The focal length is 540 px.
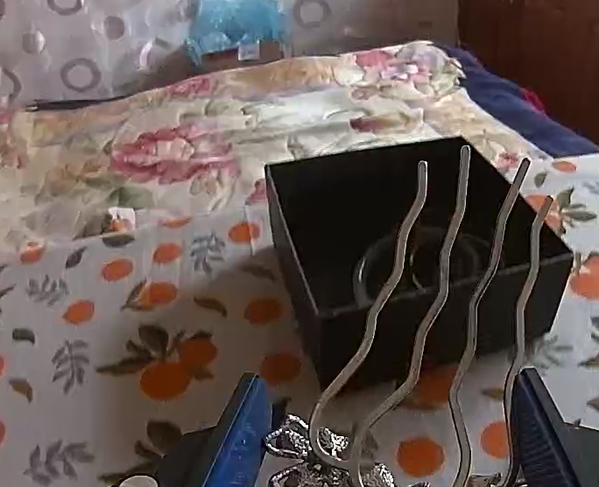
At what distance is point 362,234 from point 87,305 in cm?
17.8

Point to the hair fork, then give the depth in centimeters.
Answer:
[437, 316], 23.2 centimeters

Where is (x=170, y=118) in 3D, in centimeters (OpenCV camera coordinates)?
(-31.7, -29.6, 125.2)

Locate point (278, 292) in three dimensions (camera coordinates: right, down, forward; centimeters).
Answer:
(-1.2, 2.8, 31.1)

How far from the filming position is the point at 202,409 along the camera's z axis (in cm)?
24.9

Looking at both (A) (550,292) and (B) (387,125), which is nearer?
(A) (550,292)

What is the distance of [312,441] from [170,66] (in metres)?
2.098

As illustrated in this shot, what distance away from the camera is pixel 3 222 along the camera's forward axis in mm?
911

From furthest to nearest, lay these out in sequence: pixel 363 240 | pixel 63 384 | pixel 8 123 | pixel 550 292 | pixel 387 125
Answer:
pixel 8 123, pixel 387 125, pixel 363 240, pixel 63 384, pixel 550 292

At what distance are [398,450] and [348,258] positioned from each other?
0.455ft

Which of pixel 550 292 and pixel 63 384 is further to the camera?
pixel 63 384

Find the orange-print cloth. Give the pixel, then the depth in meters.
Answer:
[43, 353], 0.284 meters

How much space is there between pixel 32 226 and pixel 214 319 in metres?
0.764

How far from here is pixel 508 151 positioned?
1008 mm

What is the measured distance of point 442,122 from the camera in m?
1.135

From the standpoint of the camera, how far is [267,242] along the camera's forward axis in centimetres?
34.8

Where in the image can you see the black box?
[358, 327]

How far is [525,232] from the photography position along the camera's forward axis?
264 millimetres

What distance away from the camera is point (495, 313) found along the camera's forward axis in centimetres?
23.9

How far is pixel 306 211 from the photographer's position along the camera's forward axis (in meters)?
0.322
